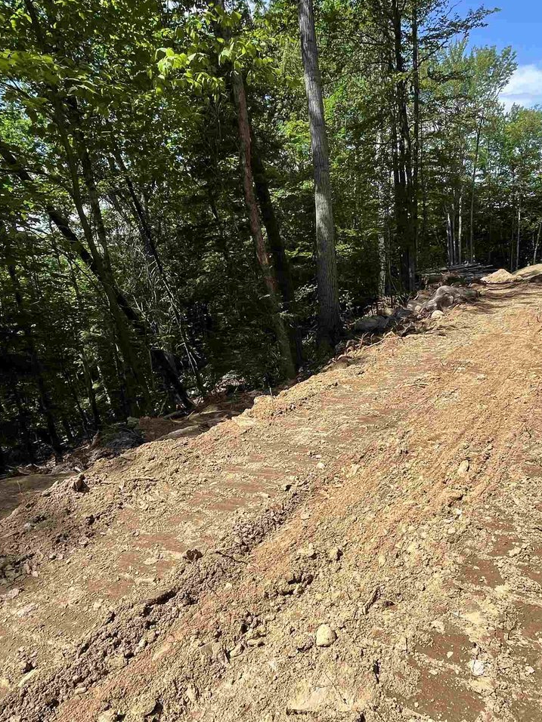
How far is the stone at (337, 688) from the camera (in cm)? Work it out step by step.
Edge pixels: (290, 697), (375, 694)
Actual size ≈ 35.0 cm
Size in the image = √((375 - 290)² + (697 - 694)²) = 85 px
Focal length ≈ 440 px
Distance = focal length · actual size / size in the image = 440 · 35.0 / 85 = 181.2 cm
